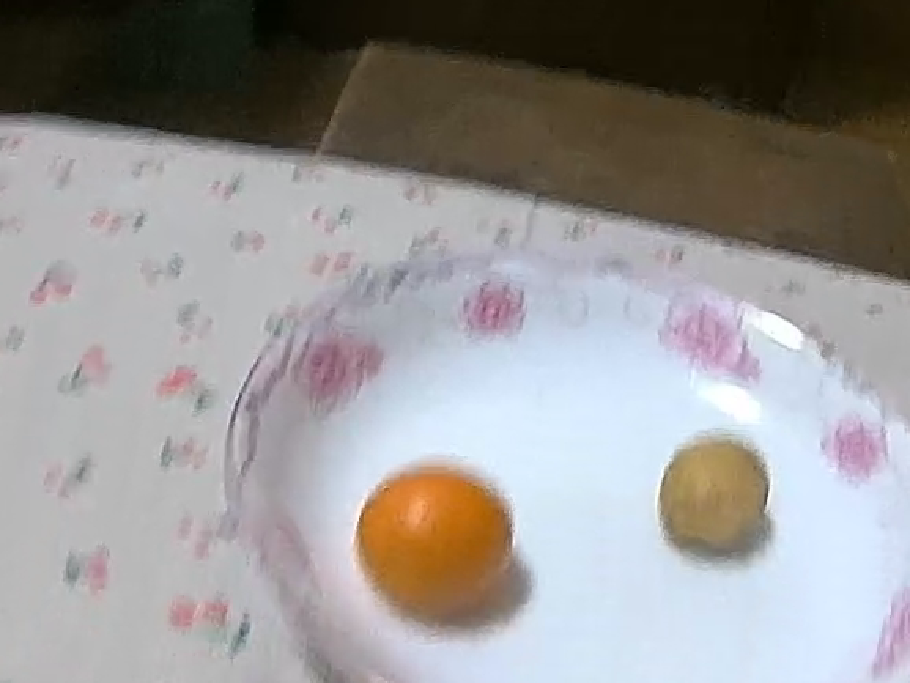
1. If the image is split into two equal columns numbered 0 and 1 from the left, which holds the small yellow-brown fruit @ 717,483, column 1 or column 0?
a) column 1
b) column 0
a
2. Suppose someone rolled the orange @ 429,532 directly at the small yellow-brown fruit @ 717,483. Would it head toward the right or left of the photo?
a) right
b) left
a
